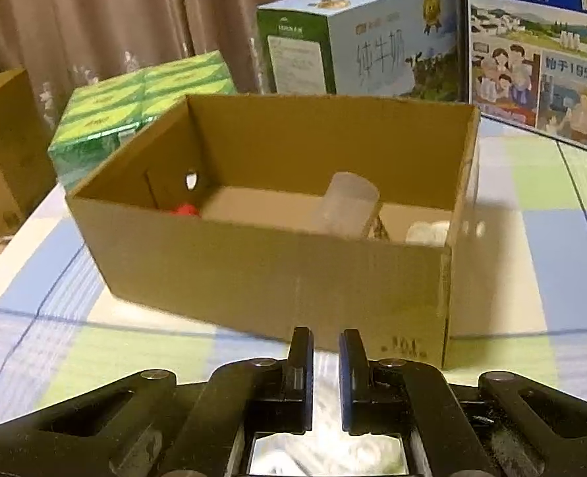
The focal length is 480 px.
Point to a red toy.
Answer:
[185, 210]

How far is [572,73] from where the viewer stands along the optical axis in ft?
1.721

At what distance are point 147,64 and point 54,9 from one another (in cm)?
43.5

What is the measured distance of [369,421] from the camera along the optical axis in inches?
3.44

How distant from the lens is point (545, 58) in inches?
21.38

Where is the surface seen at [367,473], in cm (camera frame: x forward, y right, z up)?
(28.7, 4.5, -15.0)

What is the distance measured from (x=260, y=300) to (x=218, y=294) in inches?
1.57

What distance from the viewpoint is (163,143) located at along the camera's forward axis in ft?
1.725

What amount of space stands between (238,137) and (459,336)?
1.091ft

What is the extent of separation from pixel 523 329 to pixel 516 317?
0.014m

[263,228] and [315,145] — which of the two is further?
[315,145]

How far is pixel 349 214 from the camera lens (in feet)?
1.689

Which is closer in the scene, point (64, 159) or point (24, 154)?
point (64, 159)

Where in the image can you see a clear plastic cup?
(352,203)

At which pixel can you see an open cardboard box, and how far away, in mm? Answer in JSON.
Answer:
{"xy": [263, 275], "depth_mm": 363}

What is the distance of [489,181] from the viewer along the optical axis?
54.9 cm

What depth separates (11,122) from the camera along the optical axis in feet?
3.751

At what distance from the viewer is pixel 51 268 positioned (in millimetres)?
548

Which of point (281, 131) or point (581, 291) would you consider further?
point (281, 131)

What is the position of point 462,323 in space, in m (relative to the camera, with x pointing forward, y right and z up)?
(0.399, 0.143, -0.074)
